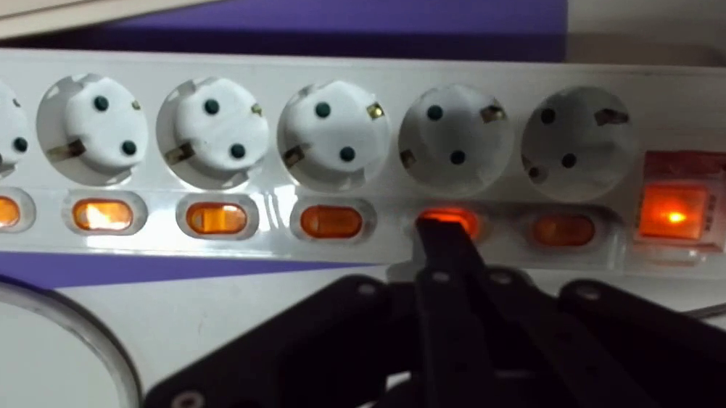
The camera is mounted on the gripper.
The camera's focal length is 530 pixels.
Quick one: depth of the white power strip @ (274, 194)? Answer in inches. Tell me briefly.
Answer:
Relative to the camera, the white power strip @ (274, 194) sits at a depth of 7.5 in.
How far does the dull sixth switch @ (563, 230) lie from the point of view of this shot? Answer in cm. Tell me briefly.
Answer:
In camera coordinates, the dull sixth switch @ (563, 230) has a depth of 19.4 cm.
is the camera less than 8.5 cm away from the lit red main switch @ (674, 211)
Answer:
nope
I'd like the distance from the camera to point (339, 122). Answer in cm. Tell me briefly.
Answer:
Along the camera's viewing axis, point (339, 122) is 19.9 cm out.
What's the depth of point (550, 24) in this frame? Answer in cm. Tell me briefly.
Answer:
Point (550, 24) lies at roughly 21.3 cm from the camera.
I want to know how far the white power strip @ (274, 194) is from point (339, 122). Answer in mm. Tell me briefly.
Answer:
The distance of the white power strip @ (274, 194) from point (339, 122) is about 36 mm.
